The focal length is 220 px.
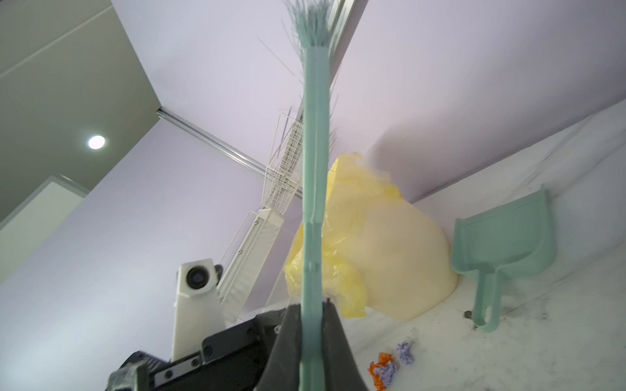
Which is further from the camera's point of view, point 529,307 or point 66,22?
point 66,22

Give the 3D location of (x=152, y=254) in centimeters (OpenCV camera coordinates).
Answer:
(-53.1, 20.6, 74.3)

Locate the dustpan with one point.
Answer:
(504, 237)

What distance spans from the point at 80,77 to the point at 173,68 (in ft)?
4.814

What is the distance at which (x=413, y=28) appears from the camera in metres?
0.344

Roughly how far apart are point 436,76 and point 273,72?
342 millimetres

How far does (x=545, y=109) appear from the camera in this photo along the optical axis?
1.150 ft

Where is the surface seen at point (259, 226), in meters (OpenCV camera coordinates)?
(-0.177, 0.125, 0.779)

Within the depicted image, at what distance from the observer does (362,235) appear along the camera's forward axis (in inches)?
13.90

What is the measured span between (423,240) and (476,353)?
159 mm

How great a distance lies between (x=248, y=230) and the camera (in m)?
0.788

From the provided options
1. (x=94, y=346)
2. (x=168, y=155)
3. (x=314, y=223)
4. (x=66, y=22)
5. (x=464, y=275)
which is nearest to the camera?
(x=314, y=223)

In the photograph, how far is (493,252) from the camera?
1.140ft

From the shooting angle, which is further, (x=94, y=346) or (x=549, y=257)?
(x=94, y=346)

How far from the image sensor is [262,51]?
485 mm

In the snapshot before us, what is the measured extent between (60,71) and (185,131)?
4.270ft

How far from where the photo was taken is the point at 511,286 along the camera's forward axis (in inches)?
11.96

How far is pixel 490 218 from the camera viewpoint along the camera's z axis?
14.97 inches
